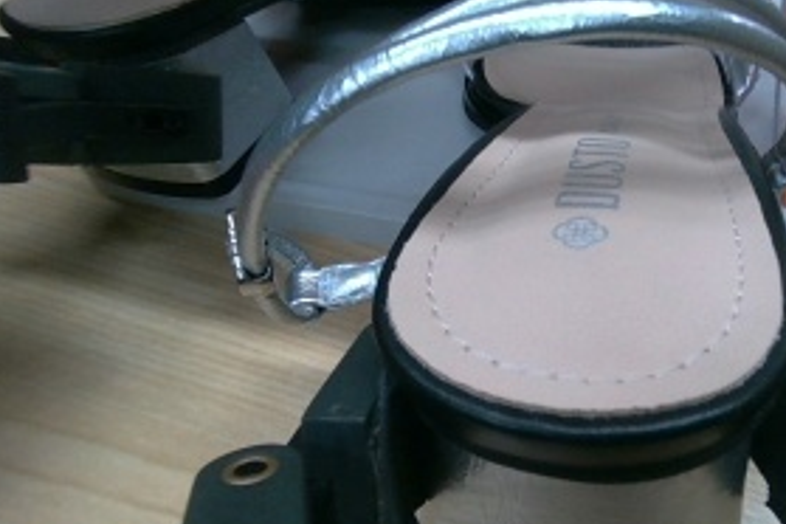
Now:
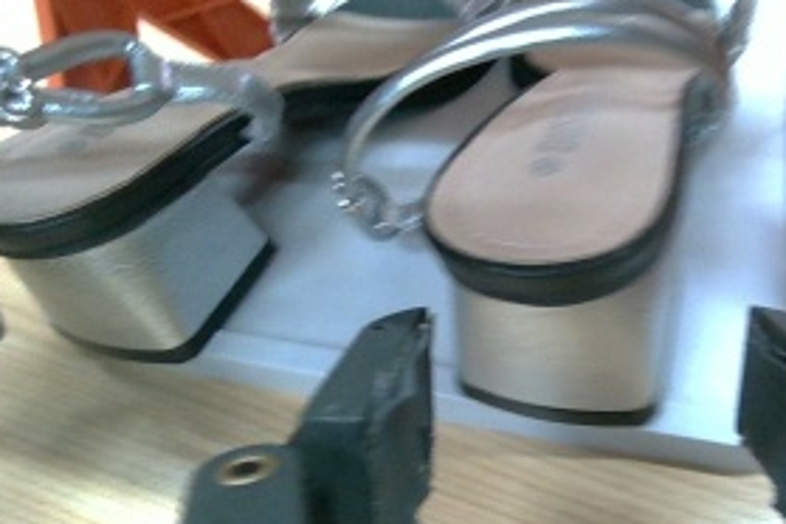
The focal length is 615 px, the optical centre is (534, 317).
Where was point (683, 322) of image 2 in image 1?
hidden
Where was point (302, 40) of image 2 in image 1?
out of view
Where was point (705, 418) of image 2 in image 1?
hidden
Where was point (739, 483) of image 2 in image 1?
hidden
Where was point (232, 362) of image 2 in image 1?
hidden
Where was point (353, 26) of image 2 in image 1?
out of view
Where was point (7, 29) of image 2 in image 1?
out of view
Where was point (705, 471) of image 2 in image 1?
hidden
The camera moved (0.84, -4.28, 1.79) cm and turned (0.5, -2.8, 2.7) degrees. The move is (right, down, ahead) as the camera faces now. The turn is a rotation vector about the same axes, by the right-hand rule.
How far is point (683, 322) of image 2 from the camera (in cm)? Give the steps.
Same point in image 1: hidden, so can't triangulate
Depth ≈ 16.4 cm
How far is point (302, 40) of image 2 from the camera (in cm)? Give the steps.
Same point in image 1: out of view, so can't triangulate
Depth ≈ 25.4 cm
